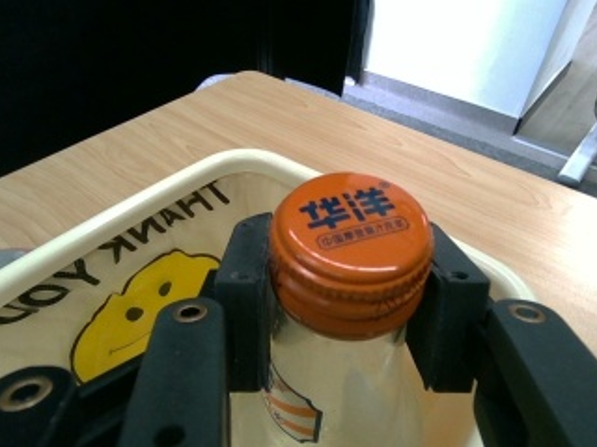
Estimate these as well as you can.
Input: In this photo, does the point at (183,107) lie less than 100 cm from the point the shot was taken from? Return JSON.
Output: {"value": true}
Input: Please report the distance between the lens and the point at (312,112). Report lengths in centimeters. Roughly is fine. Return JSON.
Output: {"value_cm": 53}
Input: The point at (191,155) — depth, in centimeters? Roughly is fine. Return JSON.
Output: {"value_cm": 45}
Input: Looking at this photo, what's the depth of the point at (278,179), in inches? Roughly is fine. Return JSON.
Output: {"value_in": 8}
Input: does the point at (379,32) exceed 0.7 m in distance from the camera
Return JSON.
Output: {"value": true}
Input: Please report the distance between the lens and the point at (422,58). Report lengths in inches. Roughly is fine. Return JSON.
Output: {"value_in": 68}
